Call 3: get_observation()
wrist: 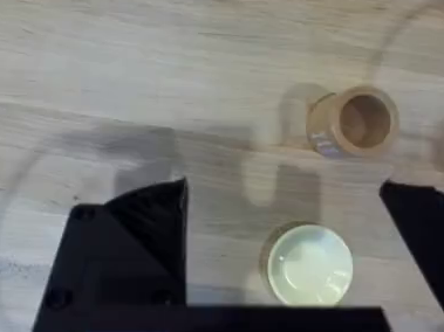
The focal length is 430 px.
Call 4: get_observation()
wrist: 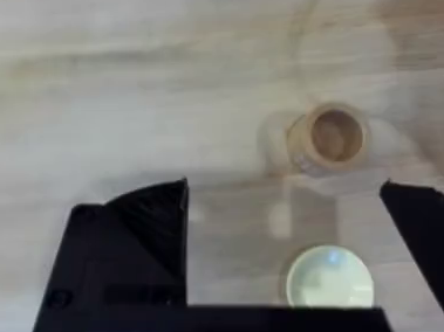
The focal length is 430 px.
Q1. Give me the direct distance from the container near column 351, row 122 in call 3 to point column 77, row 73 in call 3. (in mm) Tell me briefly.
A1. My estimate is 252 millimetres.

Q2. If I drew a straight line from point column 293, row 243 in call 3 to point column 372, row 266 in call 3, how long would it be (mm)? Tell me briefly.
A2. I'd say 81 millimetres.

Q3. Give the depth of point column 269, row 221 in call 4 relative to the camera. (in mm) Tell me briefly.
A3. I'd estimate 411 millimetres.

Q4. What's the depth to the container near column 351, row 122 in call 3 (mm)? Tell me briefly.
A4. Looks like 399 millimetres.

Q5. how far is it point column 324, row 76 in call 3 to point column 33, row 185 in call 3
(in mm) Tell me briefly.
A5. Around 287 millimetres, point to point.

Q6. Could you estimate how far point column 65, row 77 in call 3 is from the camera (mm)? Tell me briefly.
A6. The camera is 373 millimetres from point column 65, row 77 in call 3.

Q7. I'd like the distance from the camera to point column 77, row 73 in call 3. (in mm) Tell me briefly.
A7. 375 millimetres, roughly.

